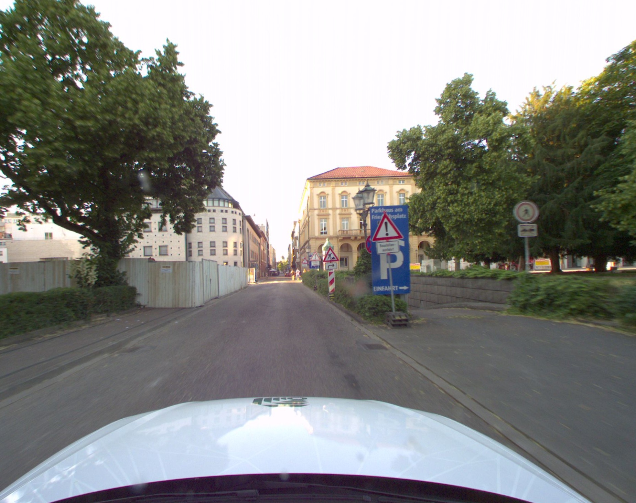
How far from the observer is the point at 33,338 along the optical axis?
22.9 ft

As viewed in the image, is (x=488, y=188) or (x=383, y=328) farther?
(x=488, y=188)

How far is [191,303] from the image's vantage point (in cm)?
1376

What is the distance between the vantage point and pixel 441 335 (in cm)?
732

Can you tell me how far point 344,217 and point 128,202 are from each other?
4850 centimetres

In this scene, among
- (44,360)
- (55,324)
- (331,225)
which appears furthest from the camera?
(331,225)

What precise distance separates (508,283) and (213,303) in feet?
41.1

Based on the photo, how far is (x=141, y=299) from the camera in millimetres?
13463

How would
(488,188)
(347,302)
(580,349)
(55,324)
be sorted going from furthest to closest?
(488,188) → (347,302) → (55,324) → (580,349)

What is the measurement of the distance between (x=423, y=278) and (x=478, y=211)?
6.26 meters

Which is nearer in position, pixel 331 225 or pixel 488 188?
pixel 488 188

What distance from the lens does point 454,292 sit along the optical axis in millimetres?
14597

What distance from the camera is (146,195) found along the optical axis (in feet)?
48.2

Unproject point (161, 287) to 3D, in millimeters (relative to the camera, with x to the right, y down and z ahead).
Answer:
(-6871, 1542, 13685)

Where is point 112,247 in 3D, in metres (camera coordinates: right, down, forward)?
(-8.40, -0.20, 12.65)

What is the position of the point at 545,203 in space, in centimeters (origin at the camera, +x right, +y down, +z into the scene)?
(1640, -339, 2720)

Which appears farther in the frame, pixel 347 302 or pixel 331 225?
pixel 331 225

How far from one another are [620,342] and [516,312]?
3.91 meters

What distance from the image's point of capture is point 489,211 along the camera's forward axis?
69.5ft

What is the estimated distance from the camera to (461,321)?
900 centimetres

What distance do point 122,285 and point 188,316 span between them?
304 centimetres

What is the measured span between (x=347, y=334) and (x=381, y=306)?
6.73 feet

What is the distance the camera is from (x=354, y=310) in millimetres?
11490
